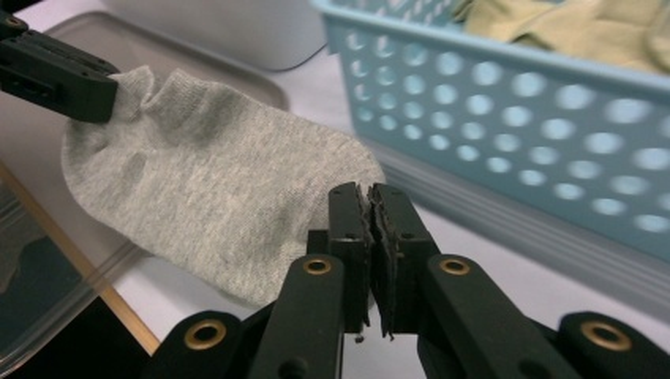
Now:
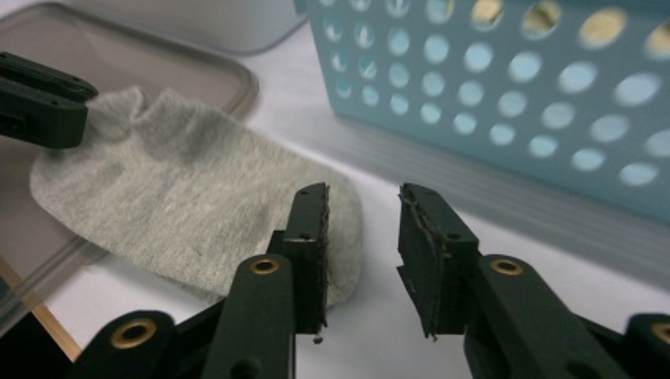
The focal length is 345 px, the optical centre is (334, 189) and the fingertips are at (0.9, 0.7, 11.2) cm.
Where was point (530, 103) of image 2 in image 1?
[520, 141]
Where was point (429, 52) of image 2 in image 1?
[438, 93]
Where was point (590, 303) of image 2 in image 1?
[555, 309]
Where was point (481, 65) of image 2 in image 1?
[480, 109]
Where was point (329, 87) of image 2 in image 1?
[351, 107]
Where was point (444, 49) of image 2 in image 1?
[451, 93]
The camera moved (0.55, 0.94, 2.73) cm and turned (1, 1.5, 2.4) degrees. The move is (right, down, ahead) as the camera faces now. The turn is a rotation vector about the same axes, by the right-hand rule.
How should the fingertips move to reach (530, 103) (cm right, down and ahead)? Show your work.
Match in image 1: (520, 141)
Lens distortion: small
With the camera's turn undone = (520, 141) rotated by (-1, -1.5, -2.4) degrees = (506, 140)
Disparity in y = 140 - 103 = 37 px
Pixels from centre = 140 - 189 = -49 px
Depth = (focal length × move down - pixels from centre × move ahead) / disparity = (345 × 0.94 - (-49) × 2.73) / 37 = (324.3 - (-133.77)) / 37 = 458.07 / 37 = 12.4 cm
Right of the camera = (x - centre x) × depth / focal length = (530 - 334) × 12.4 / 345 = 7.0 cm
Down from the camera = (y - centre y) × depth / focal length = (103 - 189) × 12.4 / 345 = -3.1 cm
From the fingertips = (right, down, depth) - fingertips = (7.0, -3.1, 12.4) - (0.9, 0.7, 11.2) = (6.1, -3.8, 1.2) cm
If I closed now, would that point be between the fingertips? no
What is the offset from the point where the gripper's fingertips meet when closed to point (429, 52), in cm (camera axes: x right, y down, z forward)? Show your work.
Match in image 1: (438, 93)
Lens distortion: small
With the camera's turn undone = (438, 93) rotated by (-1, -1.5, -2.4) degrees = (424, 96)
Disparity in y = 96 - 52 = 44 px
Pixels from centre = 96 - 189 = -93 px
Depth = (focal length × move down - pixels from centre × move ahead) / disparity = (345 × 0.94 - (-93) × 2.73) / 44 = (324.3 - (-253.89)) / 44 = 578.19 / 44 = 13.1 cm
Right of the camera = (x - centre x) × depth / focal length = (429 - 334) × 13.1 / 345 = 3.6 cm
Down from the camera = (y - centre y) × depth / focal length = (52 - 189) × 13.1 / 345 = -5.2 cm
From the fingertips = (right, down, depth) - fingertips = (3.6, -5.2, 13.1) - (0.9, 0.7, 11.2) = (2.7, -5.9, 1.9) cm
If I closed now, would that point be between the fingertips? no
